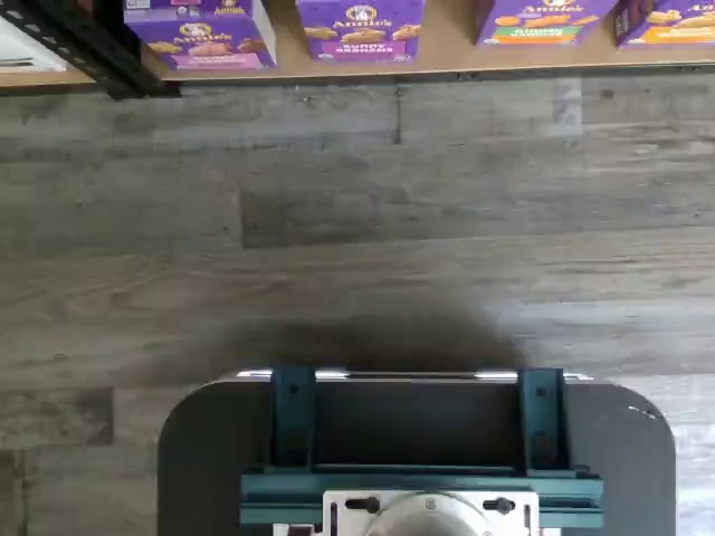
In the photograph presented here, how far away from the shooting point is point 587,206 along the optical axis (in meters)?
0.982

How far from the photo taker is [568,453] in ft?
1.974

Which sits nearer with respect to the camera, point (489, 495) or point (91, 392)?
point (489, 495)

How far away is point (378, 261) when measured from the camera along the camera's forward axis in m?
0.985

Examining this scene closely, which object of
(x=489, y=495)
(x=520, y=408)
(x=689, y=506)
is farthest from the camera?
(x=689, y=506)

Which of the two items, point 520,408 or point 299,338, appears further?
point 299,338

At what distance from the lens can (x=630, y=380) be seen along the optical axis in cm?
97.6

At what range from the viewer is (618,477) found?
65.0 cm

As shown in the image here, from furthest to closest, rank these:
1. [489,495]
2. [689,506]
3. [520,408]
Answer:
1. [689,506]
2. [520,408]
3. [489,495]

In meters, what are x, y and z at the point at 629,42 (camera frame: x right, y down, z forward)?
(0.343, -0.310, 0.889)

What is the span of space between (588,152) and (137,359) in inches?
28.50

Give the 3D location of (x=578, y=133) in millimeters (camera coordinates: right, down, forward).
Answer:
(307, -213, 985)

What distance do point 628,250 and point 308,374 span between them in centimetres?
56.7

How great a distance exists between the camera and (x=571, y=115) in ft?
3.235

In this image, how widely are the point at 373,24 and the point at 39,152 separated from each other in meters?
0.549

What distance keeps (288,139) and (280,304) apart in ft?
0.799

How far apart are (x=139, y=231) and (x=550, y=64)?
629mm

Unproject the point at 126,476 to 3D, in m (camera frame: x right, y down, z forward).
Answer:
(-0.352, 0.287, 0.992)

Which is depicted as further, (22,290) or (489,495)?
(22,290)

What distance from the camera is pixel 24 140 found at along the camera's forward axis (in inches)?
39.44

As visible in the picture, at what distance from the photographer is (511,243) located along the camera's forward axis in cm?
98.2

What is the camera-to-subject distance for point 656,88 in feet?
3.233

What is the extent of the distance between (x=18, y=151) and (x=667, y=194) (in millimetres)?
952
